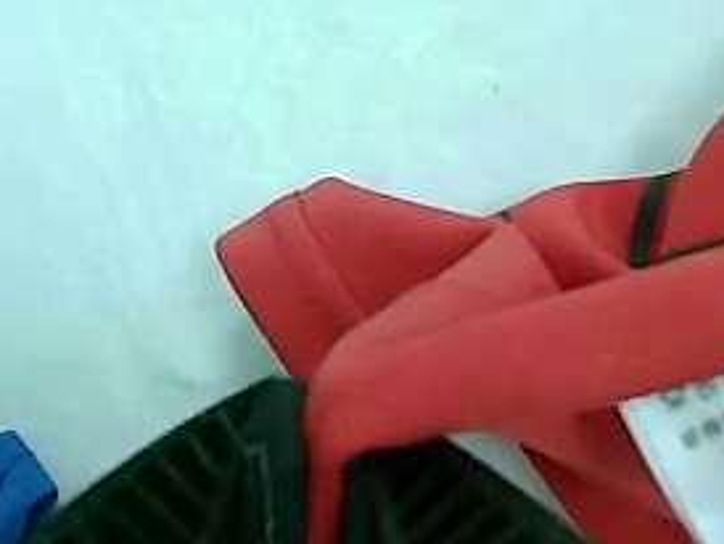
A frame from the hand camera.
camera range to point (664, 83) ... 0.21 meters
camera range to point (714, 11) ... 0.21 meters
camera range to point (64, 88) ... 0.27 meters
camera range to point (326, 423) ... 0.13 meters
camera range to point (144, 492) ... 0.11 meters
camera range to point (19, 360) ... 0.26 meters
